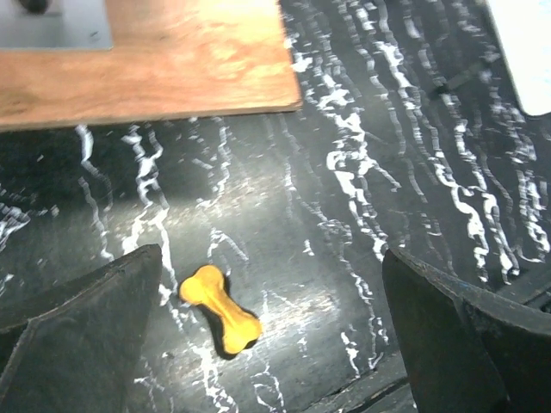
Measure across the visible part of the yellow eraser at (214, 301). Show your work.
Real span: about 7.0 cm
Opposite edges: (193, 275), (248, 343)
Apparent span = sqrt((248 - 193)^2 + (343 - 275)^2) = 87 px
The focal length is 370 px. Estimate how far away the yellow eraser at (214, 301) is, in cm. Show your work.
Distance from the camera = focal length * real span / apparent span = 370 * 7.0 / 87 = 29.8 cm
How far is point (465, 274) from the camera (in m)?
0.424
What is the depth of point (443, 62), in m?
0.480
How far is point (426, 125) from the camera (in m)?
0.446
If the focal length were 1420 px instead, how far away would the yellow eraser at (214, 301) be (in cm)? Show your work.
Distance from the camera = focal length * real span / apparent span = 1420 * 7.0 / 87 = 114.3 cm
